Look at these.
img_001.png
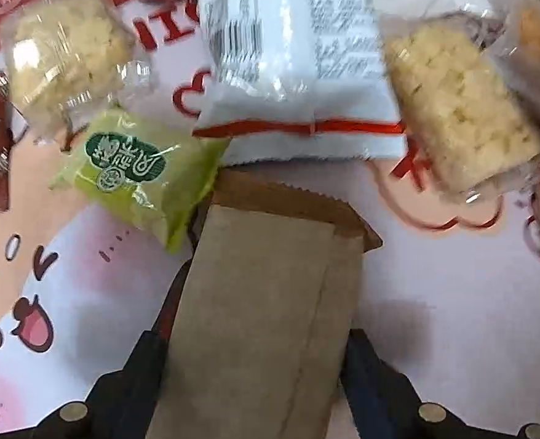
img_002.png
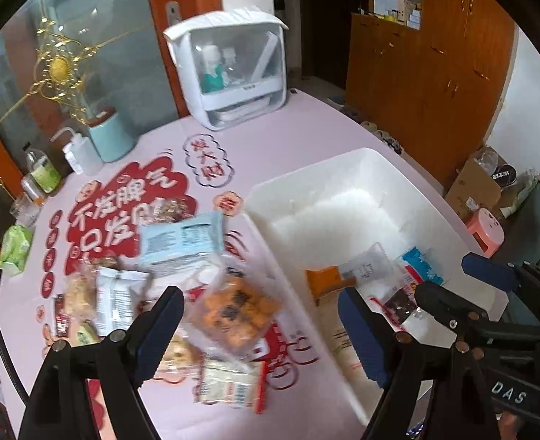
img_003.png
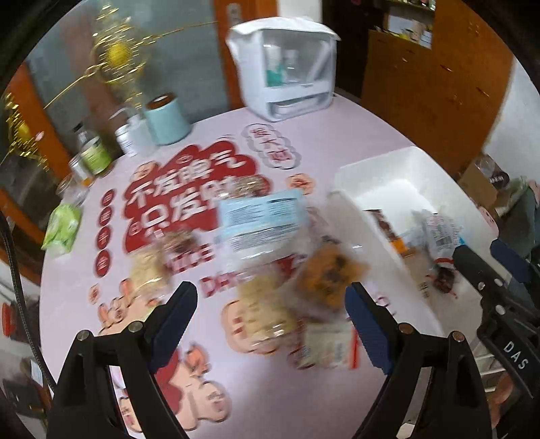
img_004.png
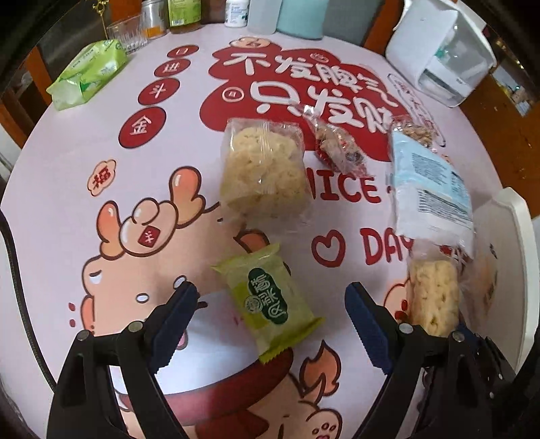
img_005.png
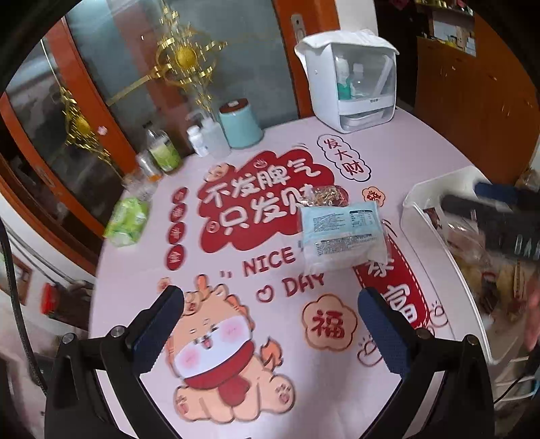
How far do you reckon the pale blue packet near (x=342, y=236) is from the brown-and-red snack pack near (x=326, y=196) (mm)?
93
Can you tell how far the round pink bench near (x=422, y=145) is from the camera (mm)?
451
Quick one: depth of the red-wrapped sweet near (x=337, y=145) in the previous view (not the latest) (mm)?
146
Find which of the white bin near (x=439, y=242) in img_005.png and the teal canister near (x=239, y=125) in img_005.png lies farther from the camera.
teal canister
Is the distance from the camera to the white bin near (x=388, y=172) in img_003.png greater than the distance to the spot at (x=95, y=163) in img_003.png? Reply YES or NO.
NO
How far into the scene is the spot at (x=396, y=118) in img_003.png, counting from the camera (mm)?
1520
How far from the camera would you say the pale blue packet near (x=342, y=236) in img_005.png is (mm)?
327
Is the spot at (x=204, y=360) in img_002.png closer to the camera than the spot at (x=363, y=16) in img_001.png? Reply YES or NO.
NO
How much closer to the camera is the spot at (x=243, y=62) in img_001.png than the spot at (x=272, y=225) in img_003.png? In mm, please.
175
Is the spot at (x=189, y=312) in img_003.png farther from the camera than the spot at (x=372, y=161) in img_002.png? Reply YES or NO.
NO
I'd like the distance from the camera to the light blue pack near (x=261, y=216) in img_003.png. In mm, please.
324
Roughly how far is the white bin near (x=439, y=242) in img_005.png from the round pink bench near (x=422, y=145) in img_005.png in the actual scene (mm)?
413
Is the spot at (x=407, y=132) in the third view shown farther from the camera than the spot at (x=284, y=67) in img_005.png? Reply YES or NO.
YES
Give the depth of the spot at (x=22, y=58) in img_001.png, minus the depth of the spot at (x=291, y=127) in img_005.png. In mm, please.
-476
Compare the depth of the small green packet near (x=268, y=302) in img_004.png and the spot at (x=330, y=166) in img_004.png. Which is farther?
spot at (x=330, y=166) in img_004.png
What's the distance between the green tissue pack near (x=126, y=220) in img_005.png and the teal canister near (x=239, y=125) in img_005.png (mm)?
415
